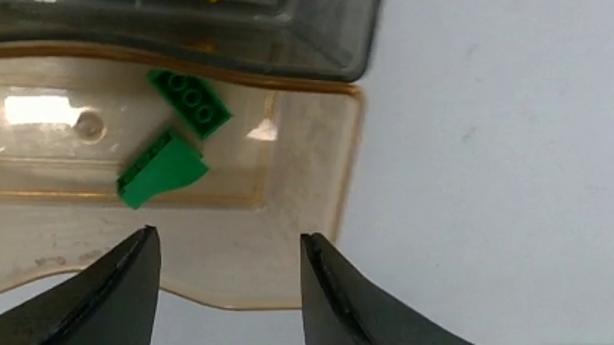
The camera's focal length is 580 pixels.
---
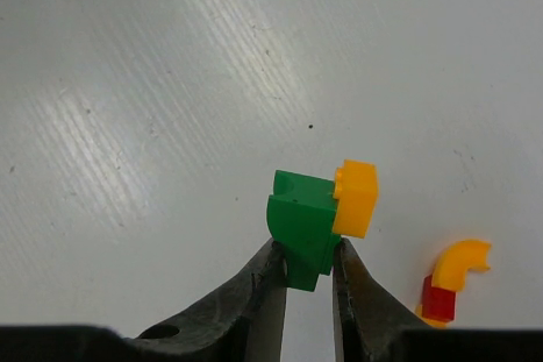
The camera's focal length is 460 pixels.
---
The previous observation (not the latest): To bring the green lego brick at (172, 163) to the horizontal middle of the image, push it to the right.
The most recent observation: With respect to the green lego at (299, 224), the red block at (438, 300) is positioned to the right in the frame.
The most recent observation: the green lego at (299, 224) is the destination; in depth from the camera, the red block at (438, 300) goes closer
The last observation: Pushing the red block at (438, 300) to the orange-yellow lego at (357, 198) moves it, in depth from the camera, closer
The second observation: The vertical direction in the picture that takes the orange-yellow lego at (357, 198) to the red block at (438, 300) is down.
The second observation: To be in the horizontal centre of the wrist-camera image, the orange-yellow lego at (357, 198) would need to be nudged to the left.
